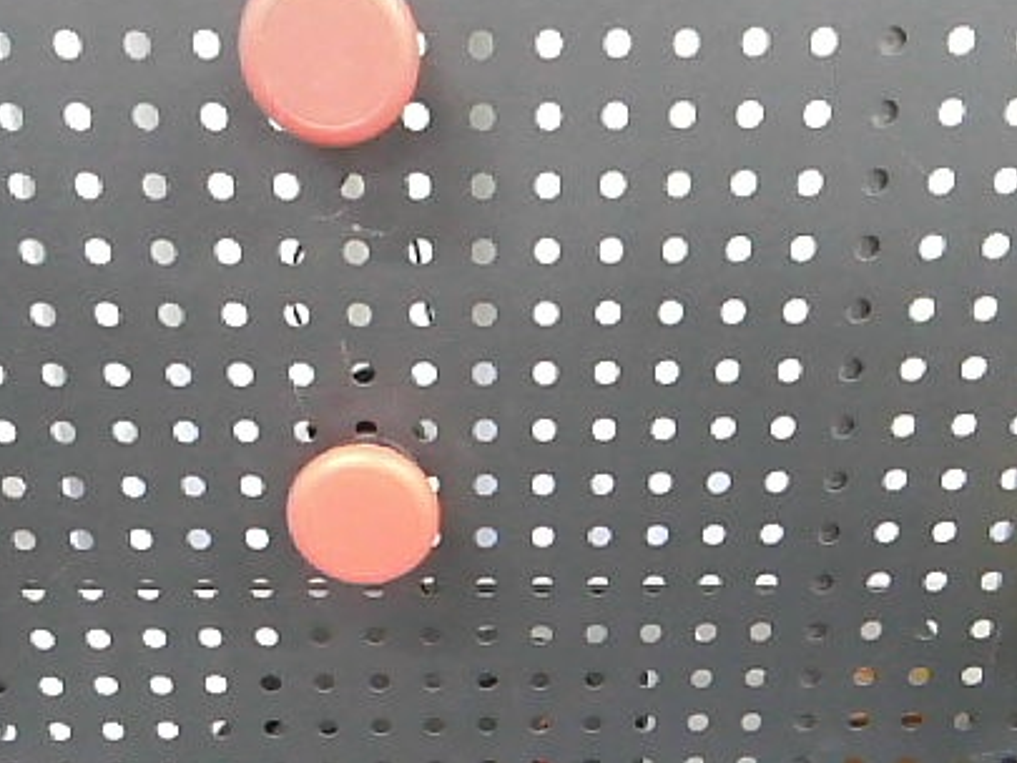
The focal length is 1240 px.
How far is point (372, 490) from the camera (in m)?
0.309
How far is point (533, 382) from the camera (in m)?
0.322
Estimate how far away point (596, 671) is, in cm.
36.0
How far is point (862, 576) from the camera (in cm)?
34.7
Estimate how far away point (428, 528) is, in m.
0.316
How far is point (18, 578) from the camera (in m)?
0.345
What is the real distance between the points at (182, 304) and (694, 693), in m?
0.180
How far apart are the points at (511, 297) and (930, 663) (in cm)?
16.5
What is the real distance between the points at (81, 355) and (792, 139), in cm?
18.5
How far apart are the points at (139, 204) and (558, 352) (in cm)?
11.0
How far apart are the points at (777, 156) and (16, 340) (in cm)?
19.6
